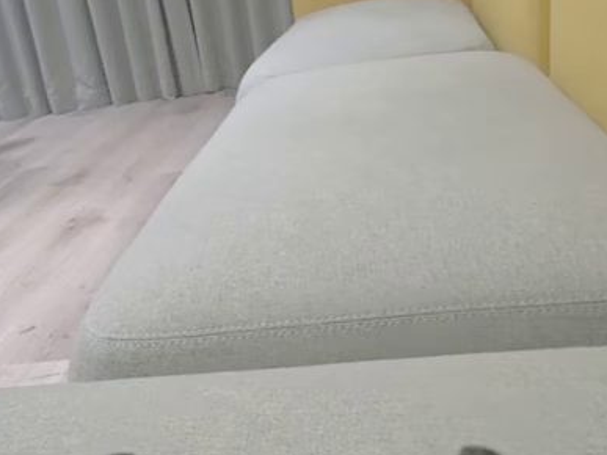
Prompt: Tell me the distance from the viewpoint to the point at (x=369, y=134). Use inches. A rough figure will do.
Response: 40

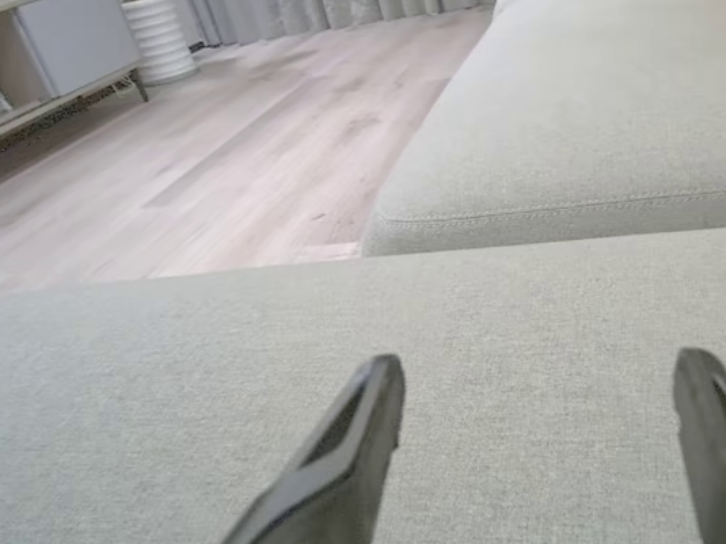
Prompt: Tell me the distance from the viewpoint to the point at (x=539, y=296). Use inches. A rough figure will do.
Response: 16

